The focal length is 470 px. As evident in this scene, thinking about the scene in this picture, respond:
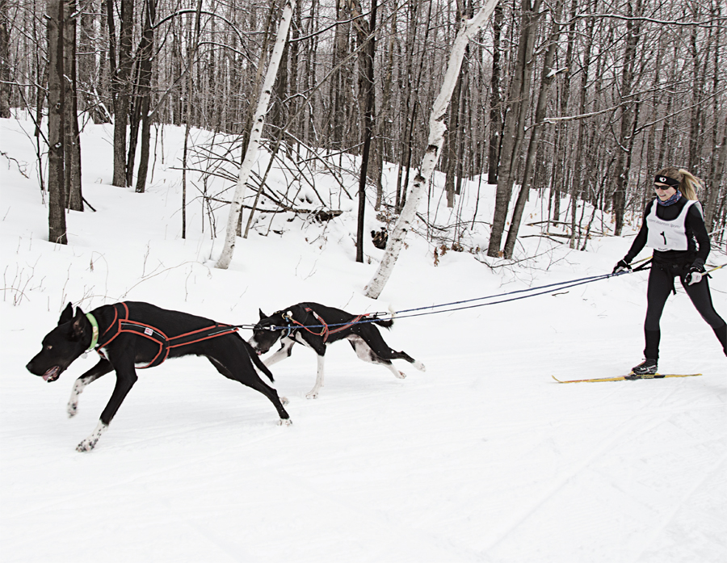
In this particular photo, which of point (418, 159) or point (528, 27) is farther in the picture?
point (418, 159)

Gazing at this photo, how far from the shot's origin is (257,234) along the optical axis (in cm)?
1127

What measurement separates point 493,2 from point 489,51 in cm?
991

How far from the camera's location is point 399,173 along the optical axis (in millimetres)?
15133

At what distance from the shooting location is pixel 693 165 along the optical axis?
60.9 feet

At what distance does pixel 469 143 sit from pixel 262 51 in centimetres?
1877

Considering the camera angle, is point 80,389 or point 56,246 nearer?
point 80,389

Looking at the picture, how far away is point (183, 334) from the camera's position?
11.7 ft

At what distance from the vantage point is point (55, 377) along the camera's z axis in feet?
10.5

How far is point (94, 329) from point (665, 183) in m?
5.57

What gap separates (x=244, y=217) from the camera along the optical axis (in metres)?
11.7

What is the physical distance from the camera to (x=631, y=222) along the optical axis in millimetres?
21641

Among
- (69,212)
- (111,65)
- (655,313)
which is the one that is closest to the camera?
(655,313)

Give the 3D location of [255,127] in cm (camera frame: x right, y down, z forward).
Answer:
(-182, -261, 803)

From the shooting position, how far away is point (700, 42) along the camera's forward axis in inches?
703

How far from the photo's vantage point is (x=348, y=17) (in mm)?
11812

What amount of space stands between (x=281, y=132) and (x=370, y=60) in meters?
2.62

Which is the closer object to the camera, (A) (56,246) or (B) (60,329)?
(B) (60,329)

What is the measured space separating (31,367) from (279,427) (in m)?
1.78

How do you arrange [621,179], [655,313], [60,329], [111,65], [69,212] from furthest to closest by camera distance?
[621,179] > [111,65] > [69,212] > [655,313] > [60,329]

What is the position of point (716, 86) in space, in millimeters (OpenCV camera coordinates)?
(12893, -7148, 17359)

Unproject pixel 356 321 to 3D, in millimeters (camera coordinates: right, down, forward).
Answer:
(-71, 410, 4914)

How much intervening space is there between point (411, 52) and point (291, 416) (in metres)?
12.1
